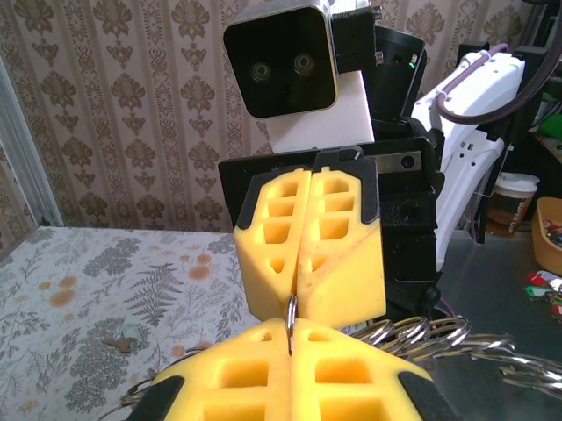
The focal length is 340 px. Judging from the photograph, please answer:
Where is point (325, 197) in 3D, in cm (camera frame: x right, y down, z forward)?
(1.5, -0.5, 12.4)

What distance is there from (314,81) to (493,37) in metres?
0.679

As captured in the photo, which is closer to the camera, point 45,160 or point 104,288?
point 104,288

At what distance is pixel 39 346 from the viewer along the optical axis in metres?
0.517

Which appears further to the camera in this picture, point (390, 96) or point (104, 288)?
point (104, 288)

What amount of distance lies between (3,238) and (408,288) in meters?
0.816

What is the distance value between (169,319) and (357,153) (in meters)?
0.522

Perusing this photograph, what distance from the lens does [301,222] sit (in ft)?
0.383

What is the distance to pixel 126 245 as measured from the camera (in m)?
0.733

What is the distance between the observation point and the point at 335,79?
142 millimetres

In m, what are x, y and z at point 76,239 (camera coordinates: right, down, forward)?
(-0.455, 0.061, 0.745)

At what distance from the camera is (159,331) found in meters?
0.547

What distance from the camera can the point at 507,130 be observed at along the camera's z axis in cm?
42.0

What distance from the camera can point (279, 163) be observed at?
163 millimetres

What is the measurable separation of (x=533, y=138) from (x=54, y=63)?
1408 mm

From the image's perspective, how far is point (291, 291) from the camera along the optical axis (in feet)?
0.314

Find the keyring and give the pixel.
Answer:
[290,317]

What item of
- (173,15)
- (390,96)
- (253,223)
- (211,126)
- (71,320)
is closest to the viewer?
(253,223)
